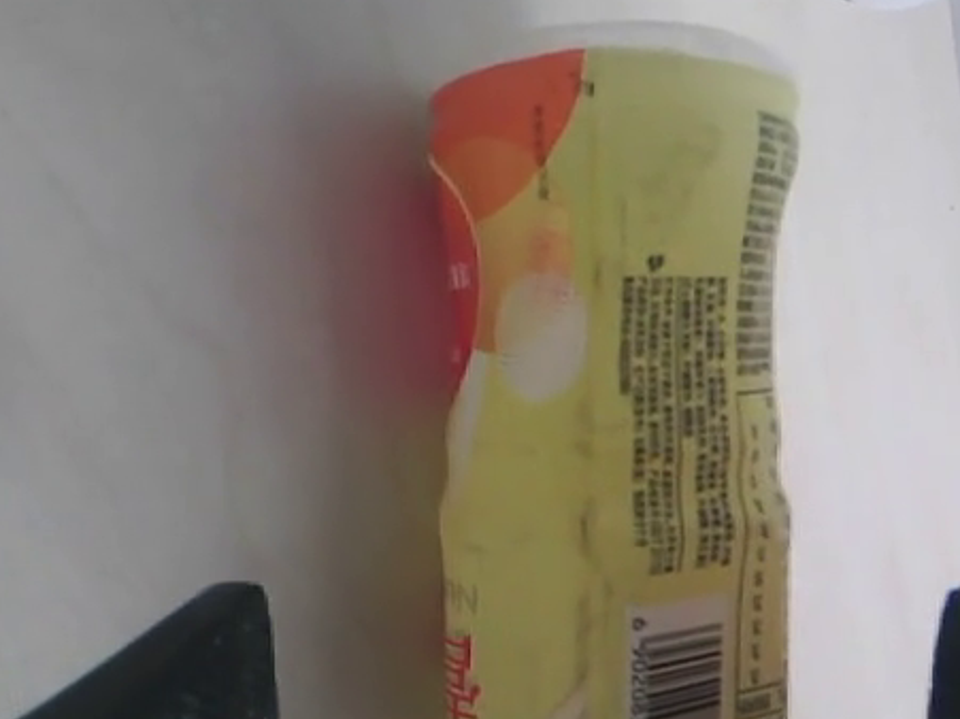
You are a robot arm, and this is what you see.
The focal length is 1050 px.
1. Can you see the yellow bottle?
yes
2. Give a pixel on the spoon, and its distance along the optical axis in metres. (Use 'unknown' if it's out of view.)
unknown
